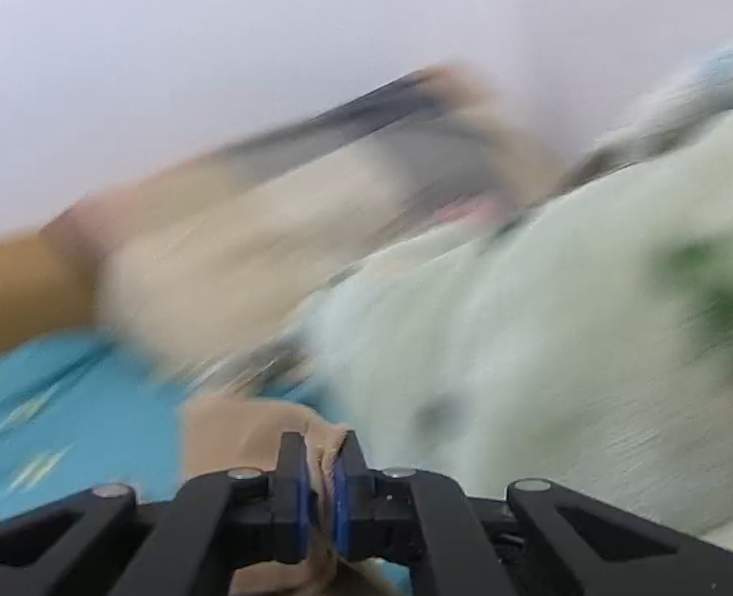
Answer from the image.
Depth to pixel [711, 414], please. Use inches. 7.5
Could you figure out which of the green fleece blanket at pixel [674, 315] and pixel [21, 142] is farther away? pixel [21, 142]
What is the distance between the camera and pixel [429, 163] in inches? 31.5
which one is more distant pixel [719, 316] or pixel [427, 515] pixel [719, 316]
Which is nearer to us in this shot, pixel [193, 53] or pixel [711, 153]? pixel [711, 153]
